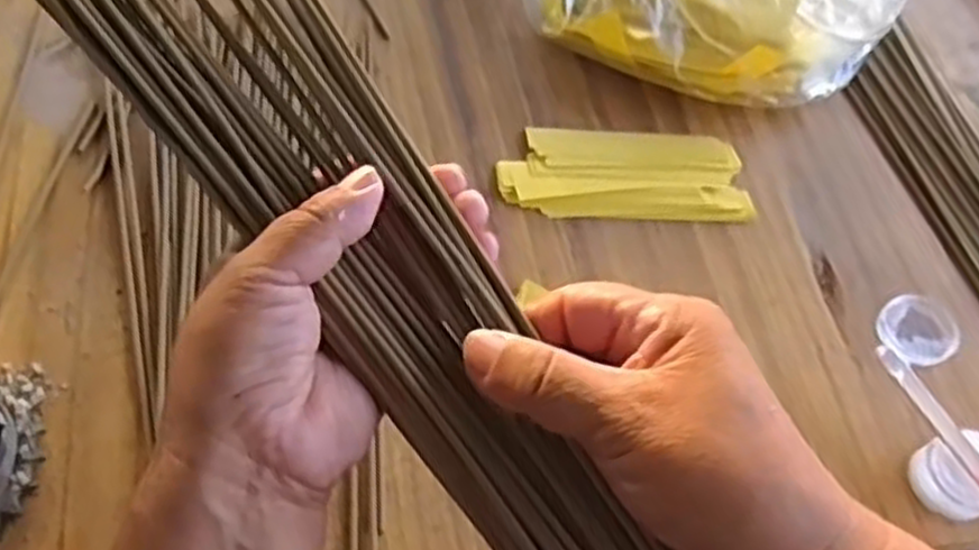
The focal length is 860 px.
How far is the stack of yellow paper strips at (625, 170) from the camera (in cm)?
48.8
